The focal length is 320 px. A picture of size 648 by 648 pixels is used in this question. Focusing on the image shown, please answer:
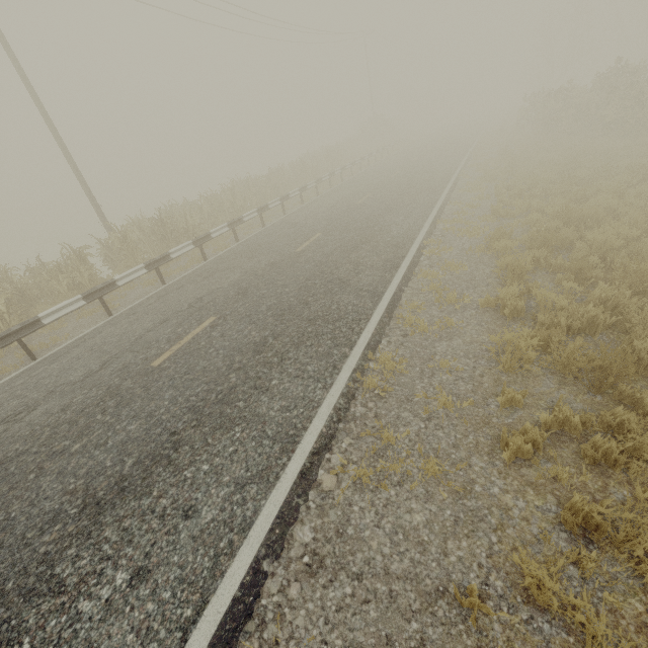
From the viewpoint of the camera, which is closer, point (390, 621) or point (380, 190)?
point (390, 621)

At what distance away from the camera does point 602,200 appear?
30.6 ft

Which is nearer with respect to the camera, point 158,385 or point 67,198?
point 158,385

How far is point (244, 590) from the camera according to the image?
2924mm

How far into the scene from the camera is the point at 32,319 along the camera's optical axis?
750 centimetres

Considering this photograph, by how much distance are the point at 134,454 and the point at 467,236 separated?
965 centimetres

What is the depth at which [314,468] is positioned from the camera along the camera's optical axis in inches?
153

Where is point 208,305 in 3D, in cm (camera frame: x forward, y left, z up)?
(808, 289, 47)

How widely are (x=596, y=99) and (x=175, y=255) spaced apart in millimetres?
24922

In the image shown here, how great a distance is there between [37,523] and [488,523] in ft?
16.1

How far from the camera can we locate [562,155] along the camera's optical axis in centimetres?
1551

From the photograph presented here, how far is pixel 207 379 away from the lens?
548cm

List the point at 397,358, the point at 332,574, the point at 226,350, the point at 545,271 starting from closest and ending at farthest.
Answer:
the point at 332,574 < the point at 397,358 < the point at 226,350 < the point at 545,271

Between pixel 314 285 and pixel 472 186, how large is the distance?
10464 millimetres

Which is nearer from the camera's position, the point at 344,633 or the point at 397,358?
the point at 344,633

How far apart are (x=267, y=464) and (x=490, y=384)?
10.6 feet

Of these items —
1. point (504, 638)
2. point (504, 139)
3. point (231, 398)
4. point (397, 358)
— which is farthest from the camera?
point (504, 139)

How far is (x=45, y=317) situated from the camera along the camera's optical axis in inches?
305

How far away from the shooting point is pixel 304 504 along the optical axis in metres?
3.58

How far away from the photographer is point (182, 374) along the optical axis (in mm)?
5727

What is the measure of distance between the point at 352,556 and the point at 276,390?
8.08ft

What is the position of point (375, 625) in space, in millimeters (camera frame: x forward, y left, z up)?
(2654, -419, -2468)
